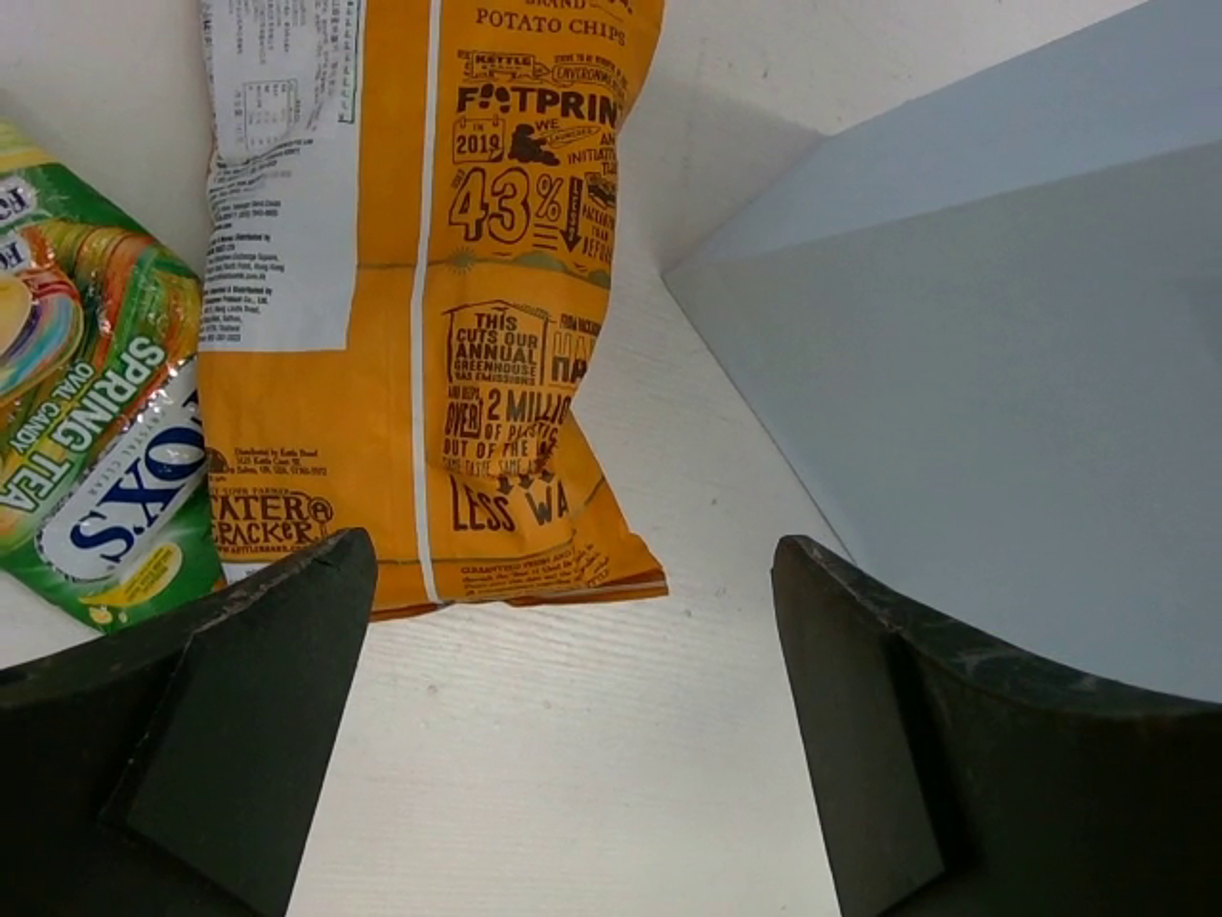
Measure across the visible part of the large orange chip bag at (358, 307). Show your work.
Physical size ≈ 13.4 cm
Endpoints: (204, 309), (605, 306)
Size in pixels = √((605 - 204)² + (309 - 306)²) = 401 px
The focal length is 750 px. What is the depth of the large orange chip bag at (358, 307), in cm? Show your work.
Depth = focal length · physical size / size in pixels = 750 · 13.4 / 401 = 25.1 cm
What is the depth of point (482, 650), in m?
0.335
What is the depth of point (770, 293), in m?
0.271
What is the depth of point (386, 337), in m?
0.246
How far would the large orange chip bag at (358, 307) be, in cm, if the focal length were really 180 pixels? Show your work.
Depth = focal length · physical size / size in pixels = 180 · 13.4 / 401 = 6.0 cm
